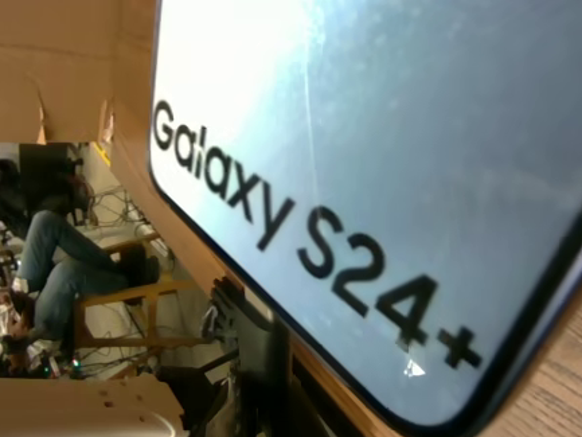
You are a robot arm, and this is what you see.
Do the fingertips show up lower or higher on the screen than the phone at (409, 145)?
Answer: lower
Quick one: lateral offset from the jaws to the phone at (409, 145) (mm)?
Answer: right 13 mm
